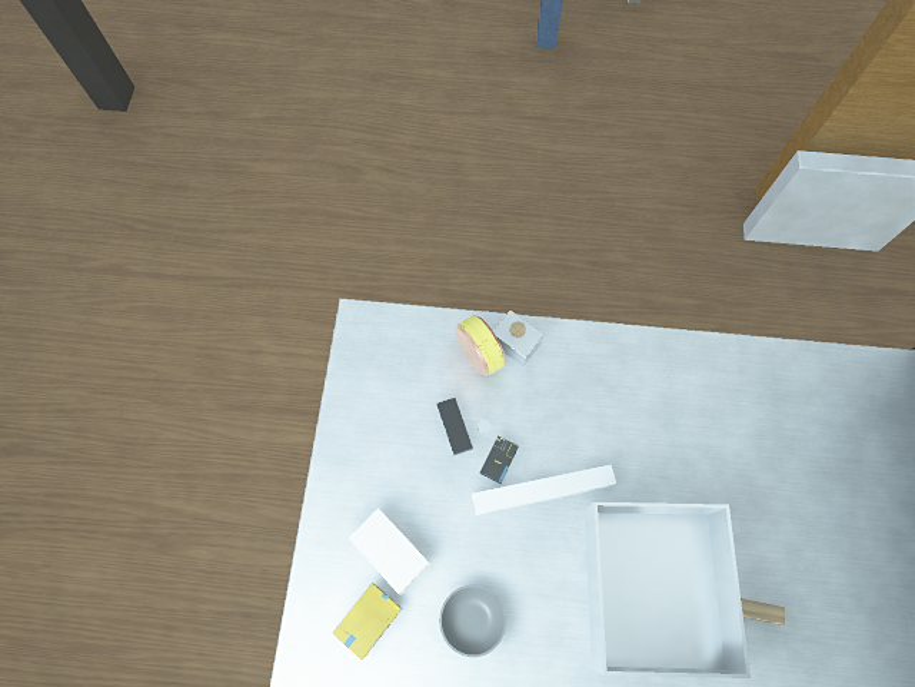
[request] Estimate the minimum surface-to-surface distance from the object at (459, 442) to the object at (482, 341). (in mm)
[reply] 50 mm
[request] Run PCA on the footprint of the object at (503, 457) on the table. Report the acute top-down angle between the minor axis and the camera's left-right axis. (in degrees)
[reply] 27 deg
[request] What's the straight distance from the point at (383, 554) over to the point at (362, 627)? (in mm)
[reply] 90 mm
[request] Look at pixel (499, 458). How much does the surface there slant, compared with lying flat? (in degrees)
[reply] 0 deg
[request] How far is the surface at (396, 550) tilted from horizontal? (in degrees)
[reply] 0 deg
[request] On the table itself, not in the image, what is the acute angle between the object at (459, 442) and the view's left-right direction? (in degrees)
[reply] 71 deg
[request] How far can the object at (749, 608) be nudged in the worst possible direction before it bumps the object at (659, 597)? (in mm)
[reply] 8 mm
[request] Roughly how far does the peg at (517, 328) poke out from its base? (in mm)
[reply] 6 mm
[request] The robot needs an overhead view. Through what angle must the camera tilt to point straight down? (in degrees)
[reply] 21 deg
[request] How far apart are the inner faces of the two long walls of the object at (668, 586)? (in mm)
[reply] 161 mm
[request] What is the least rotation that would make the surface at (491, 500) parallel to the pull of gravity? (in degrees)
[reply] 89 deg
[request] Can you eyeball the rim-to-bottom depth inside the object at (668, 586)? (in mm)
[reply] 67 mm
